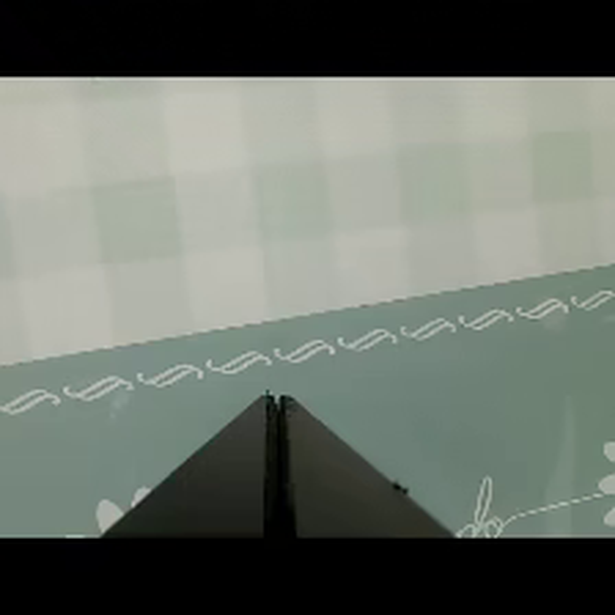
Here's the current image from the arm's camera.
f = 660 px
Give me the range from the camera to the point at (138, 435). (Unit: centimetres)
About 32.7 centimetres.
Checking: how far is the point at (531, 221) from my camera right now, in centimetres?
About 37.0 centimetres.
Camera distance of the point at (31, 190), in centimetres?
About 31.0 centimetres.
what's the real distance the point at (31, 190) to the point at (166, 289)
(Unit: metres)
About 0.077 metres.
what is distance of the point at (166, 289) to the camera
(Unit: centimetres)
About 32.7 centimetres.
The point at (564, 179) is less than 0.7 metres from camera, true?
Yes.
